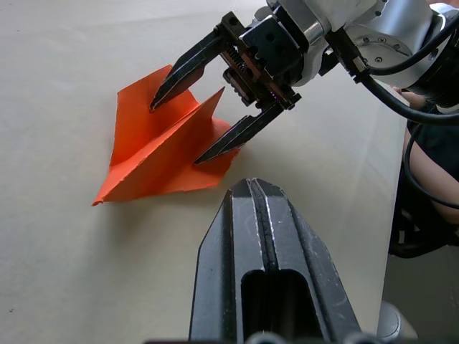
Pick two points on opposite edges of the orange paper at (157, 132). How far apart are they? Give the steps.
Actual size ≈ 8.8 cm
Edges: (149, 75), (167, 193)
Size in pixels = sqrt((167 - 149)^2 + (193 - 75)^2) = 119 px
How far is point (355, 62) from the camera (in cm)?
16.4
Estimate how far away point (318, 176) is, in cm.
29.4
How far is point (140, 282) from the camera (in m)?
0.160
